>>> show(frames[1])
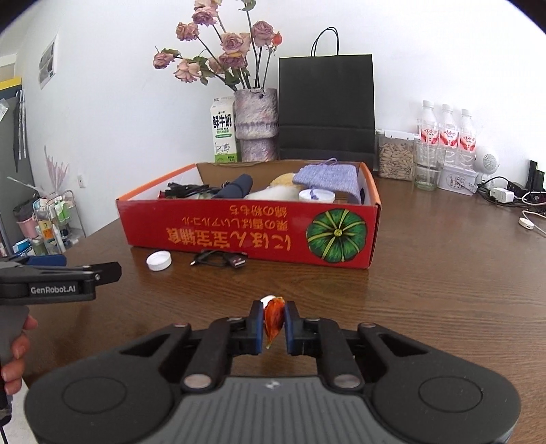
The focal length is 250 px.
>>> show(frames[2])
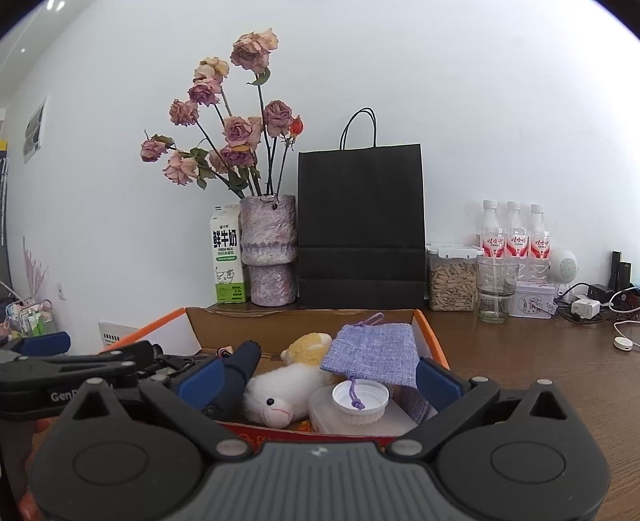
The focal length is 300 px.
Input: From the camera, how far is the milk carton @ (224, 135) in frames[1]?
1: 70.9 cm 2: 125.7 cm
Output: 1
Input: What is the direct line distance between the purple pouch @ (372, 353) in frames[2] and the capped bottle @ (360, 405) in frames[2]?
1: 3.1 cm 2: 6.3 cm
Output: 2
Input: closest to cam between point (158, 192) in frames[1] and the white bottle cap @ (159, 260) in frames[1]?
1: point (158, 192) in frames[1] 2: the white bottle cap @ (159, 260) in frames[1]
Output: 2
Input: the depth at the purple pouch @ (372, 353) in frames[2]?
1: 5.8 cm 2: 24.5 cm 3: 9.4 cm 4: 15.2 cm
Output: 2
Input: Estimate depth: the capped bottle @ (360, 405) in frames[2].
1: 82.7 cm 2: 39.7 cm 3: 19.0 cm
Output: 3
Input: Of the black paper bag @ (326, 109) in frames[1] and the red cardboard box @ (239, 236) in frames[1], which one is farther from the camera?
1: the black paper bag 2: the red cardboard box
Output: 1
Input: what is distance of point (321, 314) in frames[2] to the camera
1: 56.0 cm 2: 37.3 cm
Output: 2
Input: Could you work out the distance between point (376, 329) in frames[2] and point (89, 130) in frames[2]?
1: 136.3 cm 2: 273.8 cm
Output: 1
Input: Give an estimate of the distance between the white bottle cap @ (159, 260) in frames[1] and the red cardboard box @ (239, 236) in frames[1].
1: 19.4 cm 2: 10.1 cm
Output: 2
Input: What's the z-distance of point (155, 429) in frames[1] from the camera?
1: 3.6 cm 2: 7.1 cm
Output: 1
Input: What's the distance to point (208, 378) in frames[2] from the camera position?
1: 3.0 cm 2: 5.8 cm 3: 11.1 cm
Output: 3
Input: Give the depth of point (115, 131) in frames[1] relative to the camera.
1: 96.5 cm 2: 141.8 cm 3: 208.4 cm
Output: 1
